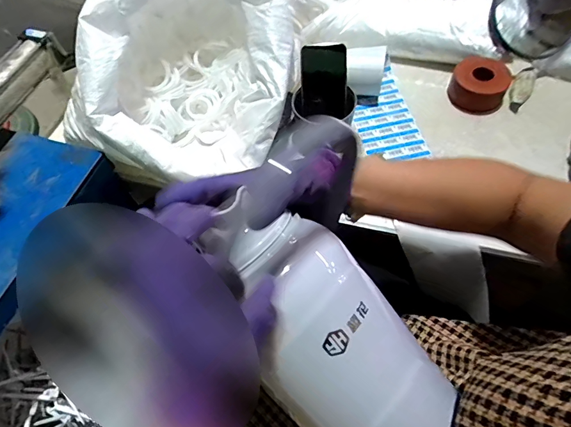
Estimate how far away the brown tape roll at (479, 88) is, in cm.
73.8
